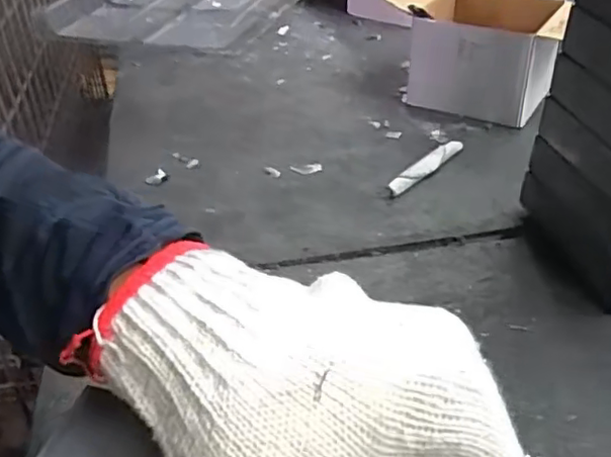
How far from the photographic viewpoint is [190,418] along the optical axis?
0.588 feet

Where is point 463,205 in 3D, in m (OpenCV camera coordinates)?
(0.138, -0.020, 0.556)

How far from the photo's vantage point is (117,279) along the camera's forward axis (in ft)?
0.669

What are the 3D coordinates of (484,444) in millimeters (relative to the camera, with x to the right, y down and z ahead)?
(49, 60, 176)

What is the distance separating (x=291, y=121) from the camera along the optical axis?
684mm

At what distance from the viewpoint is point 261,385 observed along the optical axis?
17.6cm

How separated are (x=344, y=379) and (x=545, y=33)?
20.83 inches

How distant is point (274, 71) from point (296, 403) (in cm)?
66.7

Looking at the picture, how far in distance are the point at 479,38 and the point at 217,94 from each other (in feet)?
1.022

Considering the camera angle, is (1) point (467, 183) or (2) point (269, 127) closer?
(1) point (467, 183)

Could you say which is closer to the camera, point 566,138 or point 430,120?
point 566,138

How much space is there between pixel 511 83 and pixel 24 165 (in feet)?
1.720

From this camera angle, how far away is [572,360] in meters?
0.413

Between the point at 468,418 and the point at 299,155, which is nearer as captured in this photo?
the point at 468,418

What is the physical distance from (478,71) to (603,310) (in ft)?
1.041

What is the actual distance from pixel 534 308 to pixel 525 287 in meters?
0.024

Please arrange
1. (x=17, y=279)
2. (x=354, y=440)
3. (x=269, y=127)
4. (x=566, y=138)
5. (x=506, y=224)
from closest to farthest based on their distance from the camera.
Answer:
1. (x=354, y=440)
2. (x=17, y=279)
3. (x=566, y=138)
4. (x=506, y=224)
5. (x=269, y=127)

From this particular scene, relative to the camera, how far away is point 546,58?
0.639 metres

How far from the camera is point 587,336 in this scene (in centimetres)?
42.9

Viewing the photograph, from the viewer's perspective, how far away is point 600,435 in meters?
0.366

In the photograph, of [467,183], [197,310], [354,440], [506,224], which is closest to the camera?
[354,440]

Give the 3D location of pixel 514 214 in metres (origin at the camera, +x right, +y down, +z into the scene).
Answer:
(0.176, -0.011, 0.534)

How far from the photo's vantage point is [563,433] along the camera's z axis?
368 millimetres
